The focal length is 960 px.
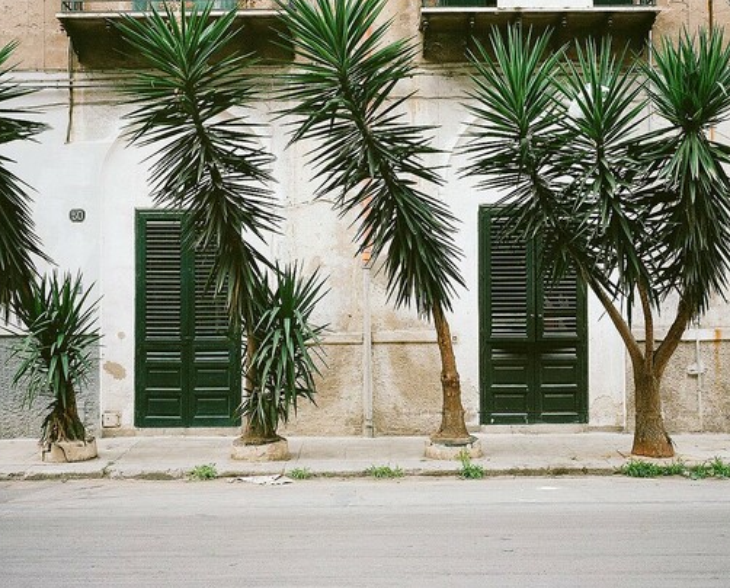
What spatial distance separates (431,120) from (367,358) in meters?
3.38

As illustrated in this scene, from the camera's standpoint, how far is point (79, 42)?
12941 millimetres

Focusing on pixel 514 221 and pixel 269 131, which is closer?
pixel 514 221

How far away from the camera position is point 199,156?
33.9ft

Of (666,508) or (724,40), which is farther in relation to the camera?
(724,40)

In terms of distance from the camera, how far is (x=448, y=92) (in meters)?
13.2

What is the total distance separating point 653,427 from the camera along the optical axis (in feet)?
36.1

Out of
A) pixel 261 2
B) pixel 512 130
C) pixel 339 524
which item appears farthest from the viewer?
pixel 261 2

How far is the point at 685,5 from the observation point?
13.2 meters

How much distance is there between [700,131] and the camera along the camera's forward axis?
1013 centimetres

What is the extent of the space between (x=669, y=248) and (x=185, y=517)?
592cm

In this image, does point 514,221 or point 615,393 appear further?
point 615,393

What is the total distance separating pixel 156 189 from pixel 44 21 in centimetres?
370

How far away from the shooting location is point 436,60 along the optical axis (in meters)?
13.2

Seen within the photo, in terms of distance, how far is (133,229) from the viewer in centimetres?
1317

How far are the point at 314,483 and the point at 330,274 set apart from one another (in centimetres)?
376

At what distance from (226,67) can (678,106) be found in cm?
486

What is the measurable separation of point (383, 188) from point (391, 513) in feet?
12.5

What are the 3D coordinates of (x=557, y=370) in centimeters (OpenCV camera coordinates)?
(262, 104, 1304)

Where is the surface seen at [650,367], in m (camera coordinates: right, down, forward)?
(3.27, 0.84, 10.97)

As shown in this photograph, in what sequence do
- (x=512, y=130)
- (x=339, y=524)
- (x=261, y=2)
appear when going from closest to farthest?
(x=339, y=524) < (x=512, y=130) < (x=261, y=2)

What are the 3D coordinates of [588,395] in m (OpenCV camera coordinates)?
(3.04, 1.38, 13.06)

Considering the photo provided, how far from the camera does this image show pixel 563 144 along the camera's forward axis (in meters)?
10.4
